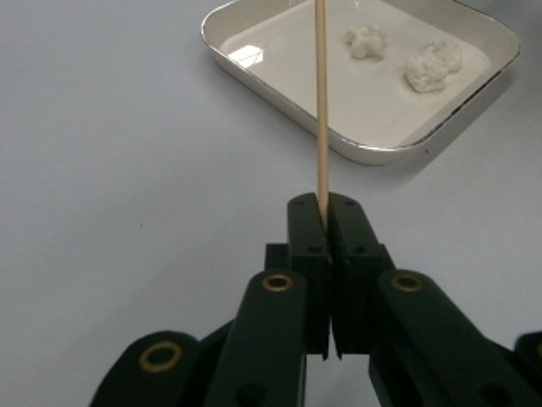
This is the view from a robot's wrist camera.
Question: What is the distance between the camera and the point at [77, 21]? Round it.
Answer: Estimated at 25 centimeters.

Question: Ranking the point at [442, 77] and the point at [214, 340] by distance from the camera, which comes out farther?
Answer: The point at [442, 77].

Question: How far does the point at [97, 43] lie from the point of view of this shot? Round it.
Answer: It's about 24 centimeters away.

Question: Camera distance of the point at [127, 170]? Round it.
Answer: 18 centimeters or so.

